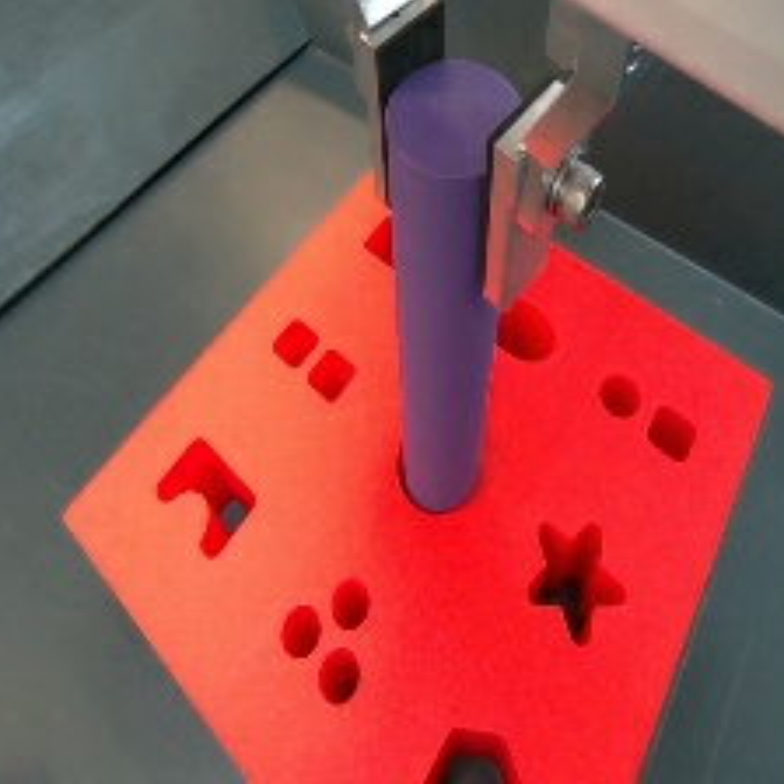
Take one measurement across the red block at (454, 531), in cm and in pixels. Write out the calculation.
Physical size: about 24.3 cm
Edge pixels: (143, 424), (695, 615)
Size in the image = sqrt((695 - 143)^2 + (615 - 424)^2) = 584 px
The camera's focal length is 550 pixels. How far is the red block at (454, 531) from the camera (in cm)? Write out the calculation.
Distance from the camera = focal length * physical size / size in the image = 550 * 24.3 / 584 = 22.9 cm
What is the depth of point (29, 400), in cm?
31.7
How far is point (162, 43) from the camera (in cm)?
40.4
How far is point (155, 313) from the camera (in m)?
0.343
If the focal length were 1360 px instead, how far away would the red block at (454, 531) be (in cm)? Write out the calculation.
Distance from the camera = focal length * physical size / size in the image = 1360 * 24.3 / 584 = 56.6 cm
